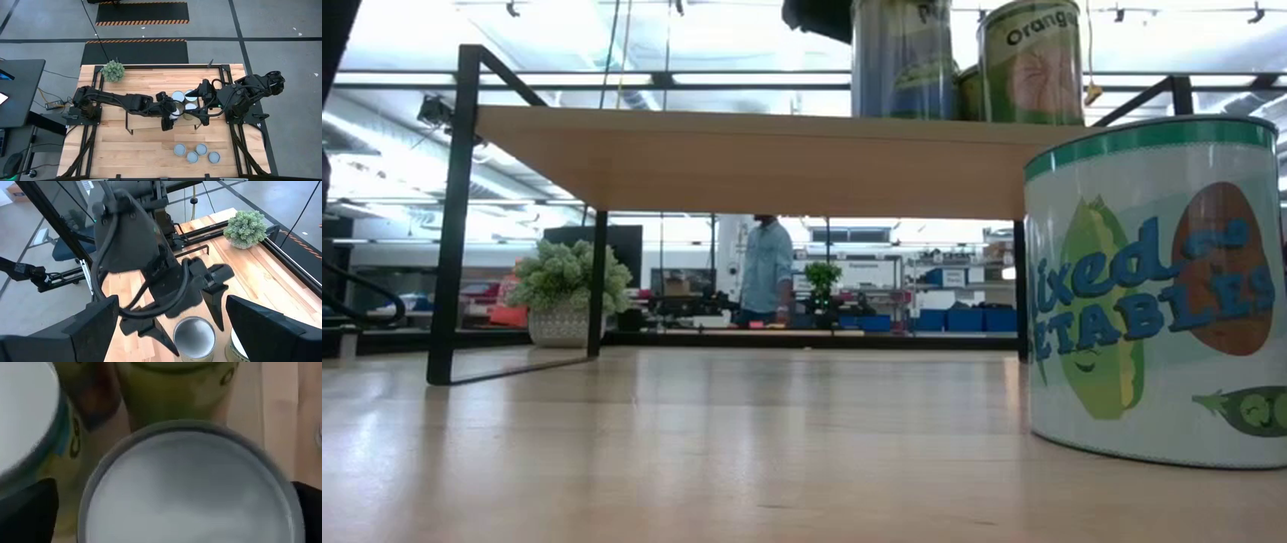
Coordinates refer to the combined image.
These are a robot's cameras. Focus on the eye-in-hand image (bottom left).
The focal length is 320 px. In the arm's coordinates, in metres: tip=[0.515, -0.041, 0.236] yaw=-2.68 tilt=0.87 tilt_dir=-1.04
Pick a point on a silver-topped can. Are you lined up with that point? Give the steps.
Silver-topped can: at (188, 521)
Where the gripper would land if lowered vertically: (178, 498)
Error right in the image ≈ 0.002 m
Error up in the image ≈ -0.011 m
Image right, in the arm's axes = (cos(yaw), sin(yaw)) = (cos(-2.68), sin(-2.68)) = (-0.895, -0.445)
Image up, in the arm's axes = (-sin(yaw), cos(yaw)) = (0.445, -0.895)
Move = error right · image right + error up · image up = 0.002 · (-0.895, -0.445) + (-0.011) · (0.445, -0.895) = (-0.007, 0.009) m
New position = tip + move = (0.515, -0.041) + (-0.007, 0.009) = (0.508, -0.032) m
Distance to move = √((-0.007)² + 0.009²) = 0.011 m
Lined up (within 0.02 m)? 0.011 < 0.02, so yes
